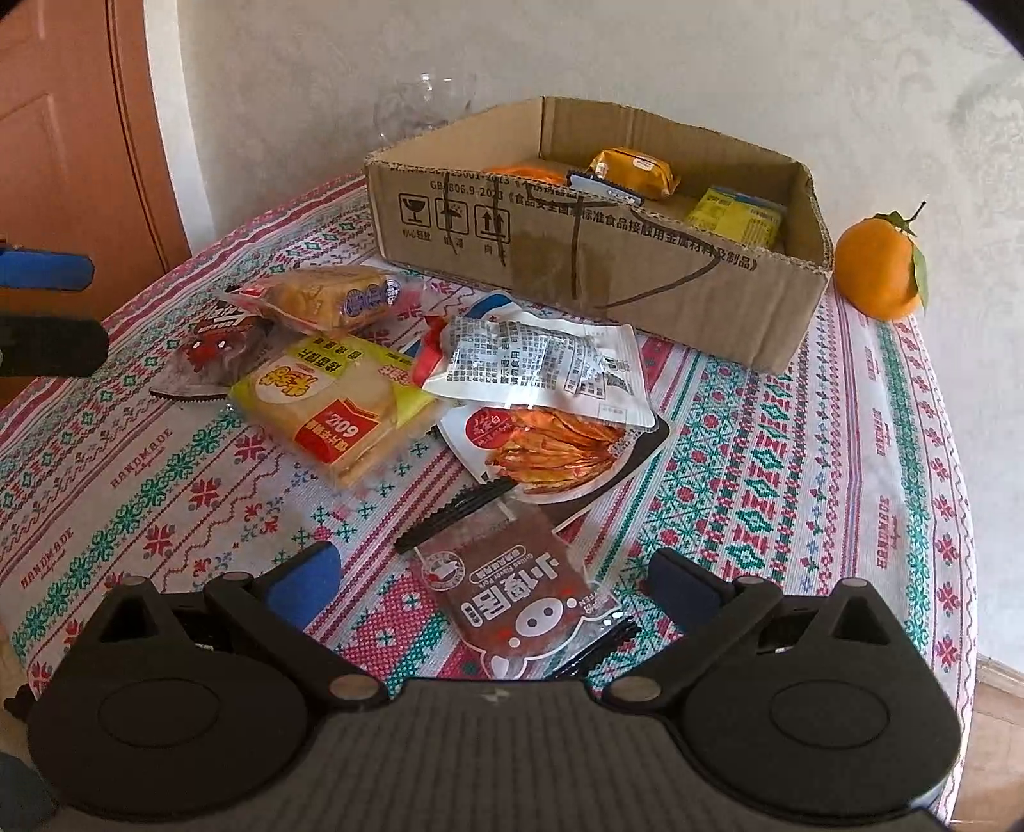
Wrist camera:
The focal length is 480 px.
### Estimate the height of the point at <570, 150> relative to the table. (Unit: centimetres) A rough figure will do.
Its height is 3 cm.

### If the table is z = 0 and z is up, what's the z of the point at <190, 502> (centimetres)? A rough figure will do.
It's 0 cm up.

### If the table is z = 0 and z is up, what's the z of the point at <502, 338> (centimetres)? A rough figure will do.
Its height is 3 cm.

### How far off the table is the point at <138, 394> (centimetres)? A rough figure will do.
It's 0 cm up.

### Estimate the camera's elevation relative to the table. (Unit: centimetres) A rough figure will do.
The camera is at 14 cm.

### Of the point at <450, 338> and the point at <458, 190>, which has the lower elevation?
The point at <450, 338> is lower.

